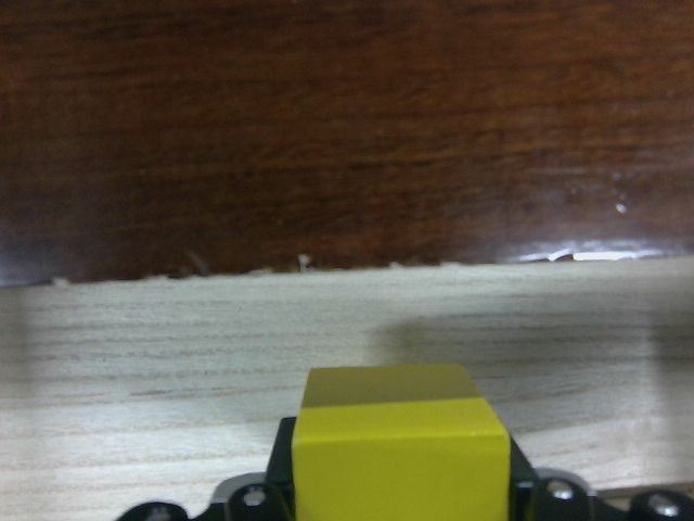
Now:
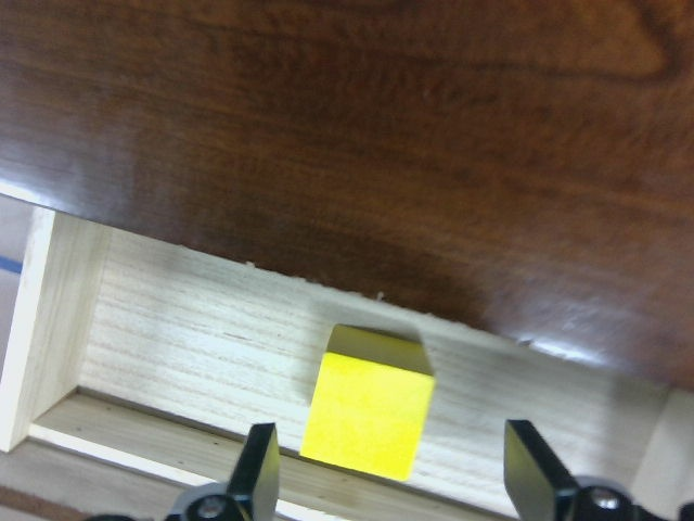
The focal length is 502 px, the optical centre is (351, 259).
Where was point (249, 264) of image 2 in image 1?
[60, 281]
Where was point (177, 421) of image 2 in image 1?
out of view
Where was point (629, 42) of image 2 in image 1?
out of view
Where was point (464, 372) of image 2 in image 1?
[467, 335]
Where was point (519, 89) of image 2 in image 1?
out of view
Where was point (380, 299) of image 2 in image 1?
[304, 267]
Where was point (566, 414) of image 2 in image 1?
[610, 343]
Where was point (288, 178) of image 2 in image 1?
[75, 110]
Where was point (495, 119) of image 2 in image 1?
out of view
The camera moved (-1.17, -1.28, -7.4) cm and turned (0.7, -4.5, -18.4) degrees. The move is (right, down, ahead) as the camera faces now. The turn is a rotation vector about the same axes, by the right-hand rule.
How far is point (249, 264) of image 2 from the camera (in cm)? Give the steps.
Match in image 1: (60, 281)
Lens distortion: small
Without the rotation = (60, 281) rotated by (-0.7, 4.5, 18.4) degrees = (117, 203)
Shift in x = 117 - 249 = -132 px
Pixels from centre = 117 - 351 = -234 px
Depth = (focal length * move right - pixels from centre * move ahead) / shift = (502 * (-1.17) - (-234) * (-7.4)) / (-132) = (-587.34 - 1731.6) / (-132) = -2318.94 / (-132) = 17.6 cm
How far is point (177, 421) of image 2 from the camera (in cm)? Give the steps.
Match in image 1: out of view, so can't triangulate
Estimated depth ≈ 27.2 cm
